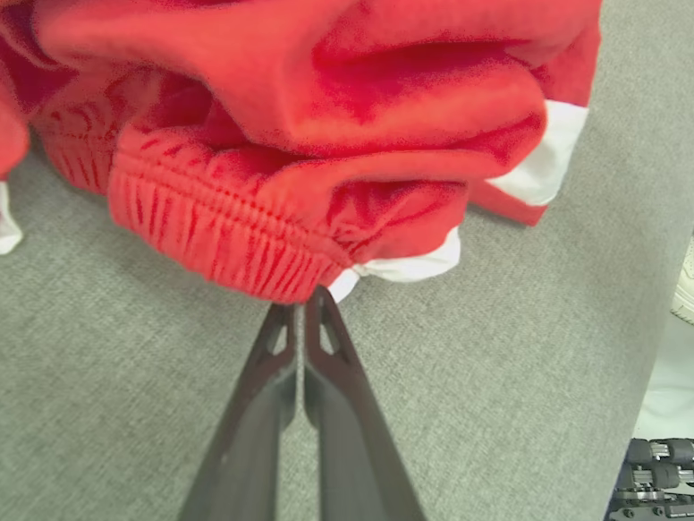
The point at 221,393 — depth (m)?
Around 0.12 m
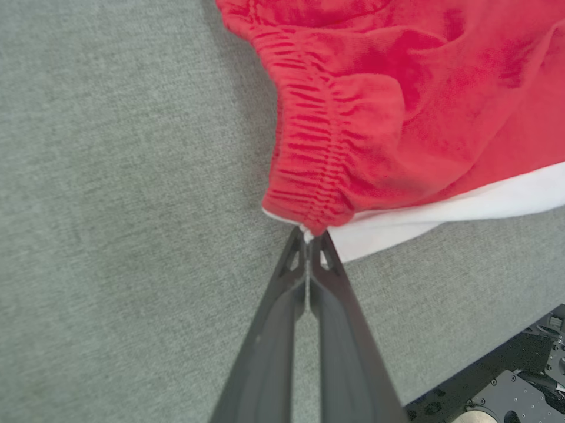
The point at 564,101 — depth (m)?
Around 0.14 m
